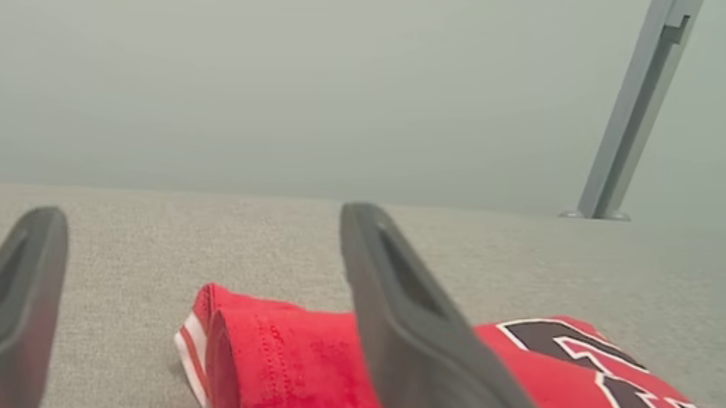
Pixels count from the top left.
Depth estimate for point [535, 18], please. roughly 869 millimetres
Work out how much farther point [280, 118] lies from the camera than point [163, 353] does. roughly 510 millimetres
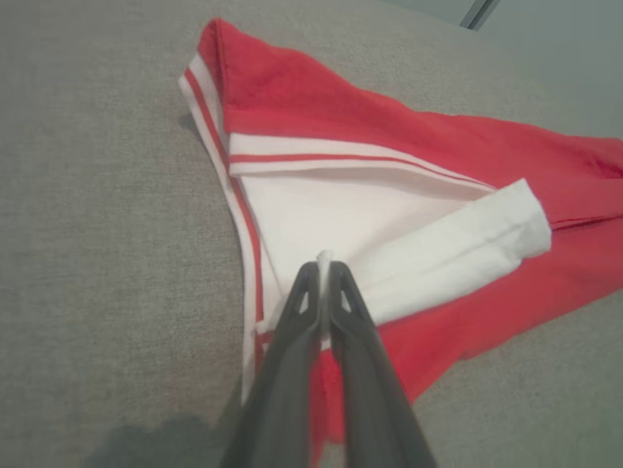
Depth estimate for the worktop @ [45, 227], please. roughly 120 millimetres
Work out how much farther point [267, 34] lies from the camera than point [396, 299] does. roughly 103 millimetres
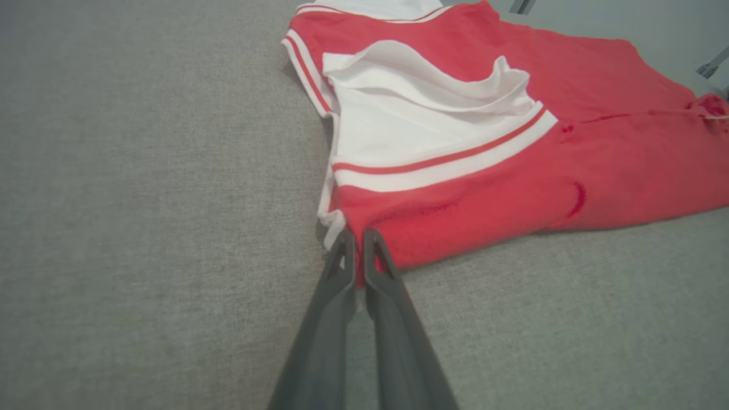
Depth estimate for point [609, 68], please. roughly 263 millimetres
Work out how much farther point [198, 30] lies from the camera than point [127, 221] does. roughly 88 millimetres
